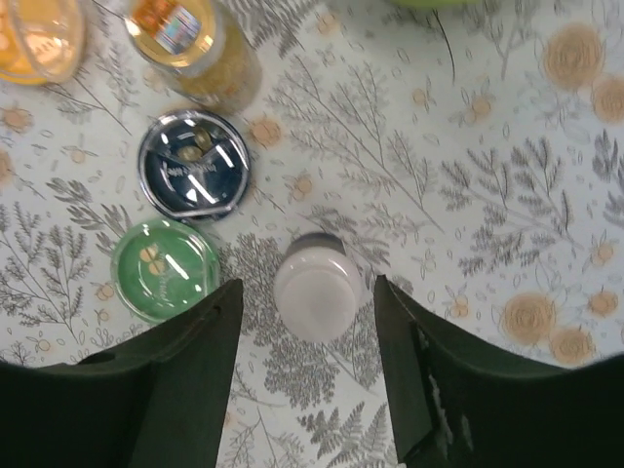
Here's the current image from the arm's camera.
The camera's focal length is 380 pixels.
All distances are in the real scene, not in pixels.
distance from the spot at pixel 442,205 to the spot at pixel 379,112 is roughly 8 cm
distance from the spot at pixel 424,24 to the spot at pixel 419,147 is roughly 8 cm
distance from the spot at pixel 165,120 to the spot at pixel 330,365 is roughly 21 cm
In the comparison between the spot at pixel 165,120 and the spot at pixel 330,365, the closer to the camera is the spot at pixel 165,120.
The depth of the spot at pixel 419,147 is 26 cm.
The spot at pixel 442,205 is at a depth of 27 cm.
